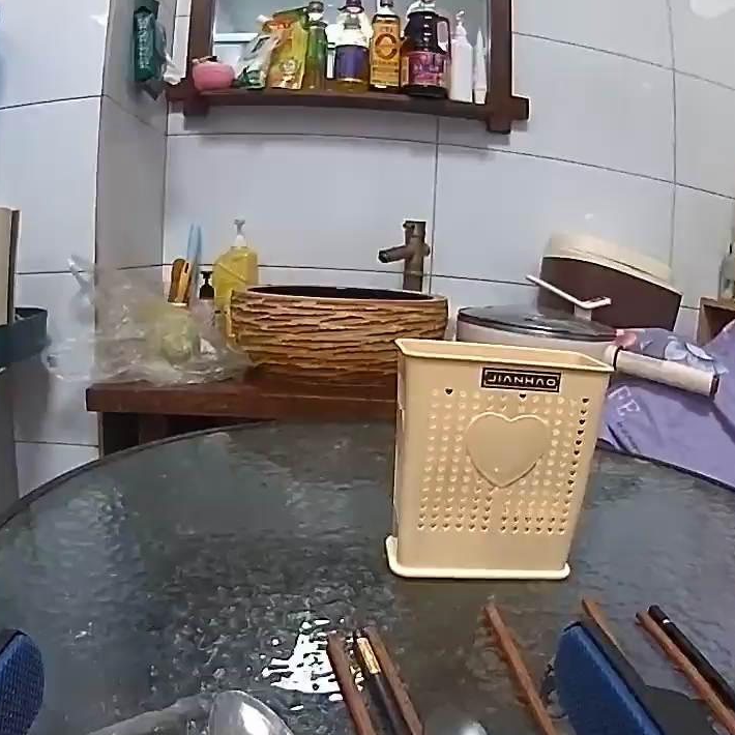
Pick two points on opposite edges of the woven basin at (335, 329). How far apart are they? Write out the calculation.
Actual span ≈ 35.1 cm
Edges: (232, 328), (442, 337)
Span in pixels = √((442 - 232)² + (337 - 328)²) = 210 px
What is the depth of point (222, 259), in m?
1.281
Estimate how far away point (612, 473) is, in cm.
66.2
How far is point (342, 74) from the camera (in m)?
1.145
